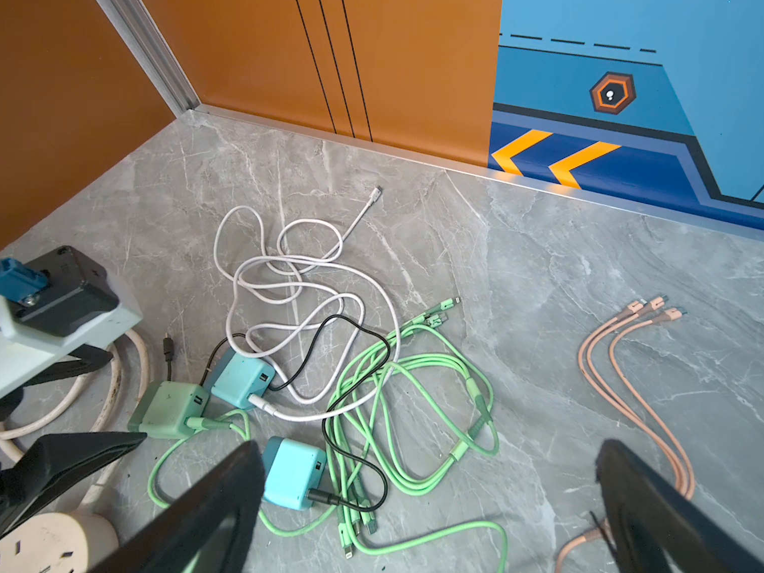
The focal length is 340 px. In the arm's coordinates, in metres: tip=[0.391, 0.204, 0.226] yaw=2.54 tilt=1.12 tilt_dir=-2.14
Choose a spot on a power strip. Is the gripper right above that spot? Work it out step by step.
Power strip: pixel (57, 544)
Where the gripper would land: (446, 509)
Gap right in the picture ≈ -0.278 m
Gap up in the picture ≈ -0.017 m
Picture right, in the arm's axes = (cos(yaw), sin(yaw)) = (cos(2.54), sin(2.54)) = (-0.824, 0.566)
Picture up, in the arm's axes = (-sin(yaw), cos(yaw)) = (-0.566, -0.824)
Move = gap right · picture right + gap up · picture up = -0.278 · (-0.824, 0.566) + (-0.017) · (-0.566, -0.824) = (0.239, -0.143) m
New position = tip + move = (0.391, 0.204) + (0.239, -0.143) = (0.630, 0.061) m
Distance to move = √(0.239² + (-0.143)²) = 0.279 m
Lined up (within 0.02 m)? 0.279 ≥ 0.02, so no
